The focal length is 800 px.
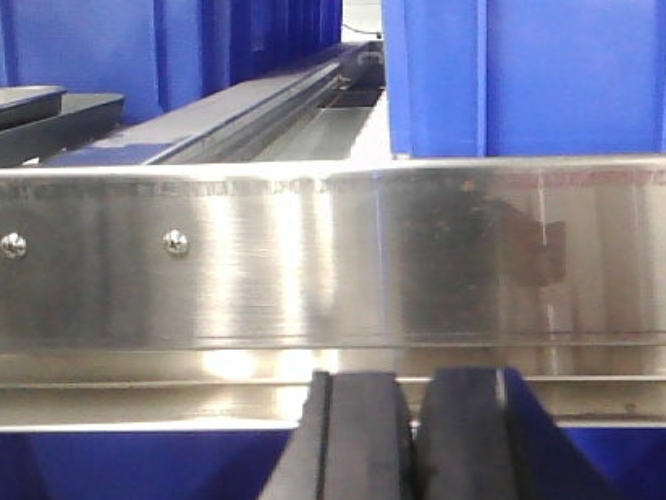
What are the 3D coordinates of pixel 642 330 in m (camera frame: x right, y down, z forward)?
(0.108, 0.028, 0.272)

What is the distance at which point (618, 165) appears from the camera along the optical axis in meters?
0.256

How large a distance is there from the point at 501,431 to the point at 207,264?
200mm

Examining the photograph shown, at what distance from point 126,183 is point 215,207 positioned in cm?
3.1

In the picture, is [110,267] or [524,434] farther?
[110,267]

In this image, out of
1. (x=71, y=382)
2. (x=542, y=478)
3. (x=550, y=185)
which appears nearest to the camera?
(x=542, y=478)

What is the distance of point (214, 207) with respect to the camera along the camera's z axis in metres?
0.278

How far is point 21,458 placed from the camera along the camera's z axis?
2.948 feet

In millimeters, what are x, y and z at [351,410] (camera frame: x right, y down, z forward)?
(2, 20, 103)

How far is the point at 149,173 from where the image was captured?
27.6 cm

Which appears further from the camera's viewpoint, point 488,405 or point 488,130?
point 488,130

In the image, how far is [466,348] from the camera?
11.00 inches

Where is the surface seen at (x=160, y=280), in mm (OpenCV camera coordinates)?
(-60, 11, 289)

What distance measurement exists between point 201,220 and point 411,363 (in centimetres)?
8.9

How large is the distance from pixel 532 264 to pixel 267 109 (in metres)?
0.257

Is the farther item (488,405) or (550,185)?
(550,185)

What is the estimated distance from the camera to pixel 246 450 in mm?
911

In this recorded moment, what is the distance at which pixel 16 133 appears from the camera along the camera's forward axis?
422mm

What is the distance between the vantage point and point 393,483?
3.47 inches

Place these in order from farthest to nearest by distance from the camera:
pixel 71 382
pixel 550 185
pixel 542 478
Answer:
pixel 71 382
pixel 550 185
pixel 542 478

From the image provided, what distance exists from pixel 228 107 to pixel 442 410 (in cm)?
39.6

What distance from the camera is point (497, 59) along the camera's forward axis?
0.935ft

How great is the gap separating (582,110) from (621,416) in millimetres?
112
